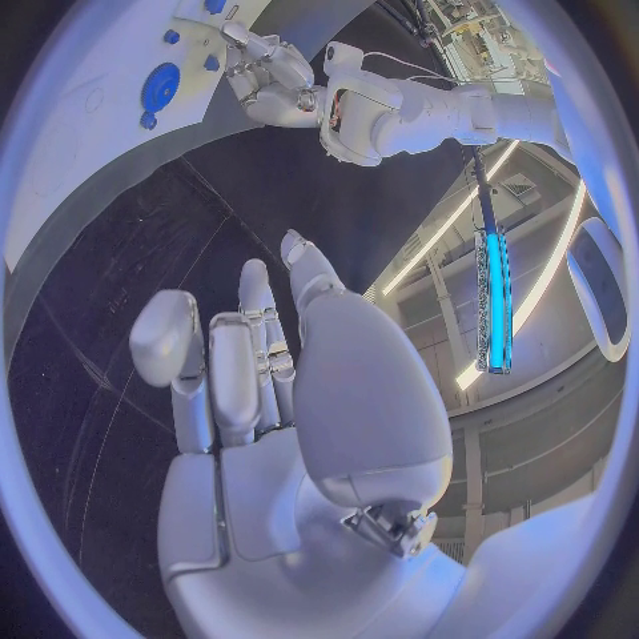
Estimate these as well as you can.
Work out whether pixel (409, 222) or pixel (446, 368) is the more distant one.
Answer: Pixel (446, 368).
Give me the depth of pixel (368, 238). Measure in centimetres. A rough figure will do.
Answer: 113 centimetres.
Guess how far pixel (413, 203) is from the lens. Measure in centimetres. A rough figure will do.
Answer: 104 centimetres.
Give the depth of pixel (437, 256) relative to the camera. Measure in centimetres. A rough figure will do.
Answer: 274 centimetres.
